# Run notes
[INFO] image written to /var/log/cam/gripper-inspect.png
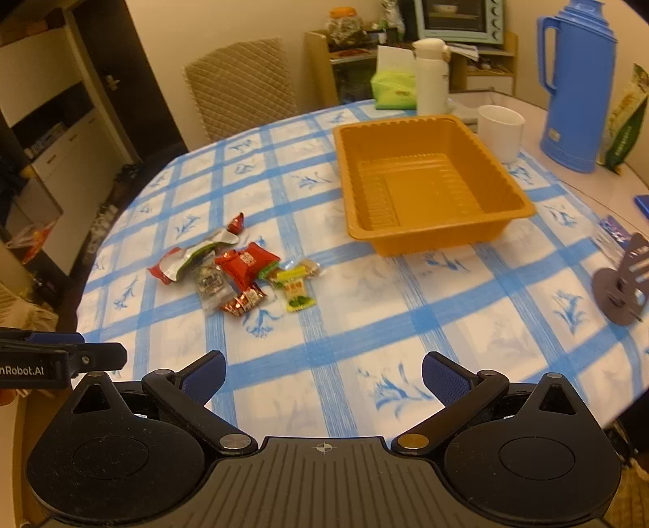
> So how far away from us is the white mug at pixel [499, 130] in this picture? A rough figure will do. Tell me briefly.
The camera is 379 mm from the white mug at pixel [499, 130].
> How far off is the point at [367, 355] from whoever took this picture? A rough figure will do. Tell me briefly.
Depth: 285 mm.
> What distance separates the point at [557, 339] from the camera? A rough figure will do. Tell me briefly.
It's 245 mm away.
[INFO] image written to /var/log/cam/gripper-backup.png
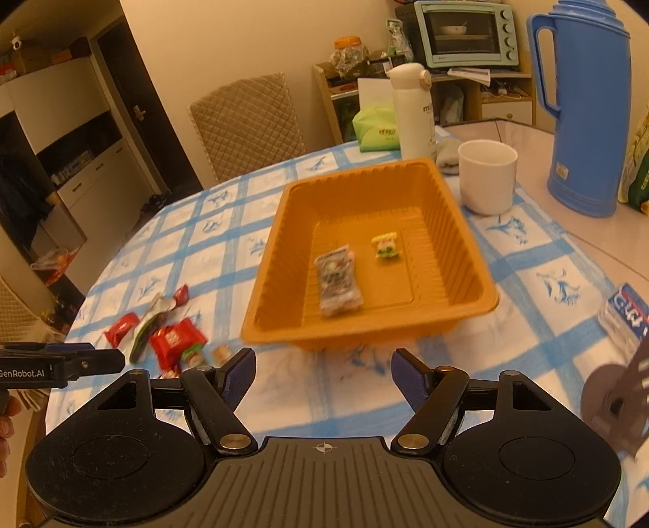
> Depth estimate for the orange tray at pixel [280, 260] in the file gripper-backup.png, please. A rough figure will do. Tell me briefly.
The camera is 334 mm from the orange tray at pixel [280, 260] in the file gripper-backup.png.
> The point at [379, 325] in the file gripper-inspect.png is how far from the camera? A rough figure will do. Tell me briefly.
About 301 mm from the camera.
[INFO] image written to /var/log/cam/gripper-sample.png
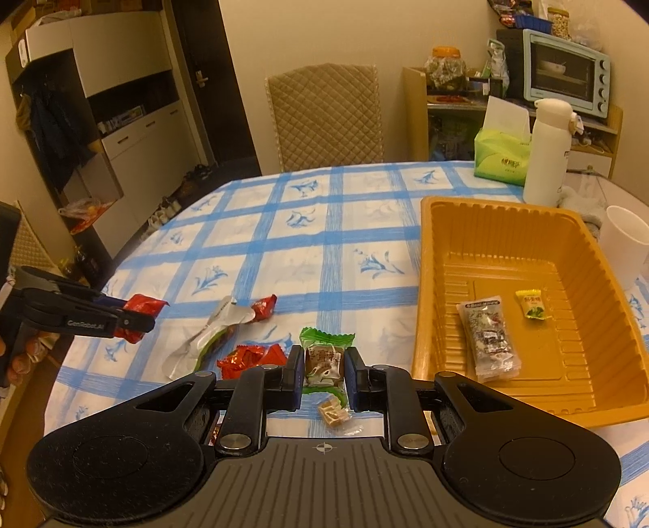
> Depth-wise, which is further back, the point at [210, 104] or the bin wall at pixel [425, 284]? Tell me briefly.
The point at [210, 104] is the farther one.
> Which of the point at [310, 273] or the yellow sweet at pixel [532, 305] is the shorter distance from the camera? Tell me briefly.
Pretty sure it's the yellow sweet at pixel [532, 305].
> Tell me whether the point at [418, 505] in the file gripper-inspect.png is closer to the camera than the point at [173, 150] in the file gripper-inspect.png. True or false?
true
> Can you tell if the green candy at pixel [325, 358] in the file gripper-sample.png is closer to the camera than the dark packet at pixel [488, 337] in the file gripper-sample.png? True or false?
true
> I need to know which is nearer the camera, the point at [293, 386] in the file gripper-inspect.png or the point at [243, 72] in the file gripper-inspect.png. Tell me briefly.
That would be the point at [293, 386] in the file gripper-inspect.png.
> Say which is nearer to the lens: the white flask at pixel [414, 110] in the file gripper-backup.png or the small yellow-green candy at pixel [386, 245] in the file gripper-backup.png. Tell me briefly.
Should be the small yellow-green candy.
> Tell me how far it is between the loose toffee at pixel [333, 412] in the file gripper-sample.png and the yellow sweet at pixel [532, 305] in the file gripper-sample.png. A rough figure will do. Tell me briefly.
Around 223 mm, point to point.
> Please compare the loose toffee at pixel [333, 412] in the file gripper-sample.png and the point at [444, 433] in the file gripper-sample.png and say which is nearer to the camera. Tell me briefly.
The point at [444, 433] in the file gripper-sample.png, I think.
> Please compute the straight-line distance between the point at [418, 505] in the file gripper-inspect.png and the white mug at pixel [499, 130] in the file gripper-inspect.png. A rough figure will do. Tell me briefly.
It's about 510 mm.
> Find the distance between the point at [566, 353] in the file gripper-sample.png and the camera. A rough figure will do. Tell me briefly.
Approximately 222 mm.
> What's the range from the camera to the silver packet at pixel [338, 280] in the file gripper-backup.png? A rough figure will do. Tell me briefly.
325 mm, roughly.
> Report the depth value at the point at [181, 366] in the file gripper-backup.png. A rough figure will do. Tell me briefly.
It's 325 mm away.
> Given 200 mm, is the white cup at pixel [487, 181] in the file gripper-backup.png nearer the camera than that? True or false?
false
